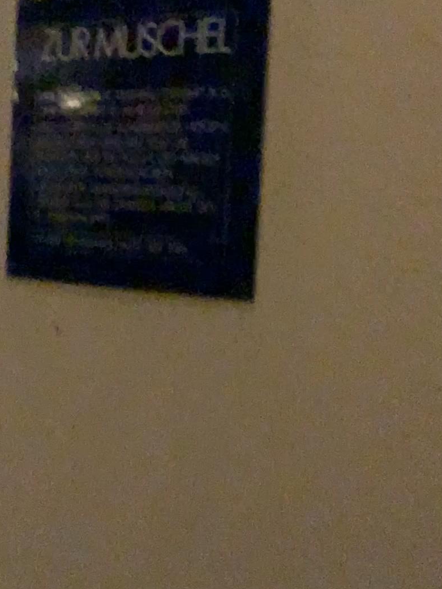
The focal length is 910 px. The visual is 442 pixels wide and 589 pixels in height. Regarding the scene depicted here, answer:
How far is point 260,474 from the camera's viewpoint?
786 millimetres

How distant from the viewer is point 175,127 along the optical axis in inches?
31.7

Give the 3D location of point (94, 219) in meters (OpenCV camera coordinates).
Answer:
(-0.12, -0.07, 0.85)

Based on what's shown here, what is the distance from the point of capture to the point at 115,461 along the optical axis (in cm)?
86

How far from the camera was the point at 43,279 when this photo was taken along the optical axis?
89 centimetres

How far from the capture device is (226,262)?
2.59 ft

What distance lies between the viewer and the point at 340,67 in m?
0.73

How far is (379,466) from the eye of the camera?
735mm

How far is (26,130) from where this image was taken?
0.89 meters

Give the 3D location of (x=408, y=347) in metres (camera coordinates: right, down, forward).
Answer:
(0.15, 0.04, 0.72)

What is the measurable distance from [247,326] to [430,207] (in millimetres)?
184

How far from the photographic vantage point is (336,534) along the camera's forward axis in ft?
2.47

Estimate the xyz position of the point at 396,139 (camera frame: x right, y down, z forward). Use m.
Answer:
(0.14, -0.12, 0.72)
